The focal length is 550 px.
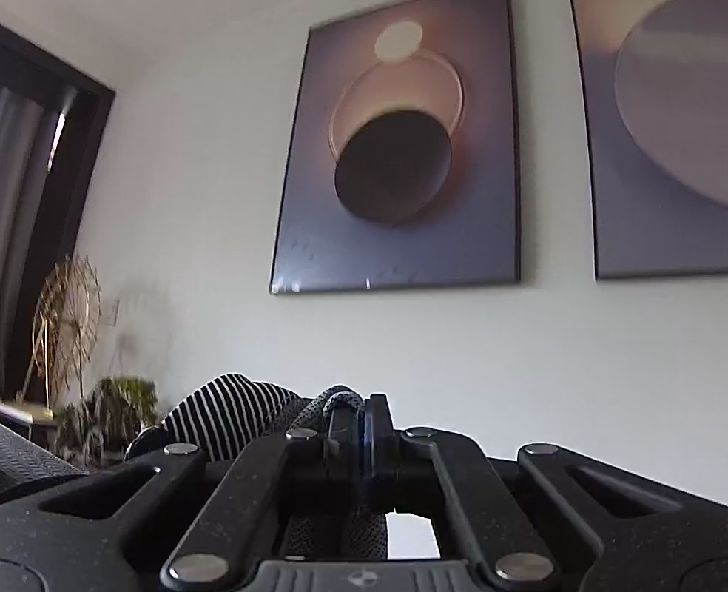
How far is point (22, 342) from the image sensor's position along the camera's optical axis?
1.78 metres

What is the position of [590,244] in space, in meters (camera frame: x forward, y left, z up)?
(0.934, -0.407, 0.092)

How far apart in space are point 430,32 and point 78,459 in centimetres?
131.8

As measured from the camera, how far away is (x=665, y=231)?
2.815 feet

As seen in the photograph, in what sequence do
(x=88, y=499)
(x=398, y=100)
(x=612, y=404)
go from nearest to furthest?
(x=88, y=499) < (x=612, y=404) < (x=398, y=100)

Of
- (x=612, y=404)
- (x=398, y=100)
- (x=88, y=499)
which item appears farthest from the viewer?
(x=398, y=100)

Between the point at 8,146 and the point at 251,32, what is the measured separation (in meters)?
1.10

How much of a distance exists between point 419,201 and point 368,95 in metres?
0.32

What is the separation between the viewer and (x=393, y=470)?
0.10 metres

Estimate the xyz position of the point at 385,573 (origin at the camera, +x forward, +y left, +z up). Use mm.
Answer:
(58, -3, -32)

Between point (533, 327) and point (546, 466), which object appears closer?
point (546, 466)

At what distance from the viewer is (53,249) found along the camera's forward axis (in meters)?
1.82

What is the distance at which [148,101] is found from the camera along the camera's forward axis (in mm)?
1776

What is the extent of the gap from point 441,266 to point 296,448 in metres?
0.98

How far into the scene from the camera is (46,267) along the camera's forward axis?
1.81 meters

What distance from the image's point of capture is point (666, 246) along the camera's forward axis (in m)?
0.85

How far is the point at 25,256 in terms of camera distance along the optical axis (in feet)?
6.10

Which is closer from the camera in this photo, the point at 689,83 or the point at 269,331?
the point at 689,83

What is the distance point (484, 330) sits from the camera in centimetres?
101.0

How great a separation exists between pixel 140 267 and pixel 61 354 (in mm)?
359

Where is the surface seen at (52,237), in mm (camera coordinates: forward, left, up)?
(1835, 1167, 218)

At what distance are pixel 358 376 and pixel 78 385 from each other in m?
0.88

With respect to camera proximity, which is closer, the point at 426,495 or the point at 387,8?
the point at 426,495
